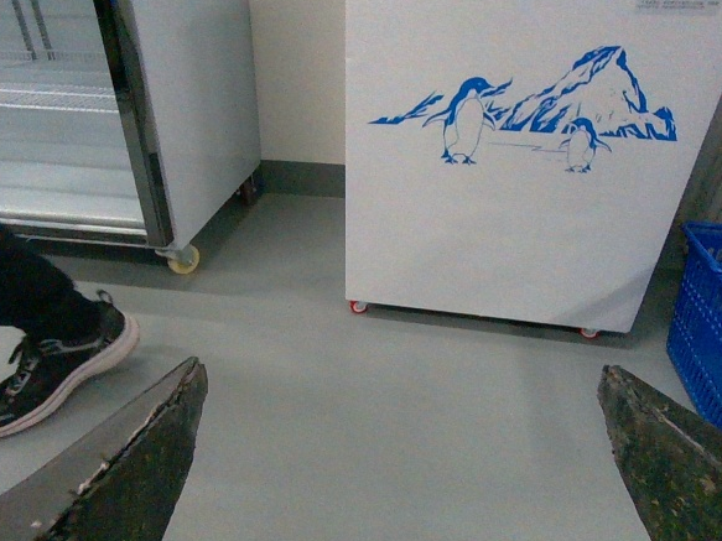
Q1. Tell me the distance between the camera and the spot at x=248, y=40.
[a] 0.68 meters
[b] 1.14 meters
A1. b

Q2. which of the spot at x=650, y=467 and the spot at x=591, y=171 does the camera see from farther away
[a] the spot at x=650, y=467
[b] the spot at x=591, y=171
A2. b

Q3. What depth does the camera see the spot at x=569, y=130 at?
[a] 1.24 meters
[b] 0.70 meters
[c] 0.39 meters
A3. b

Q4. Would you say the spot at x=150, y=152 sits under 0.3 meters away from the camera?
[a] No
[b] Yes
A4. a

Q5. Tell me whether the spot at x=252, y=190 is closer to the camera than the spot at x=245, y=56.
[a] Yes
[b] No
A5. b

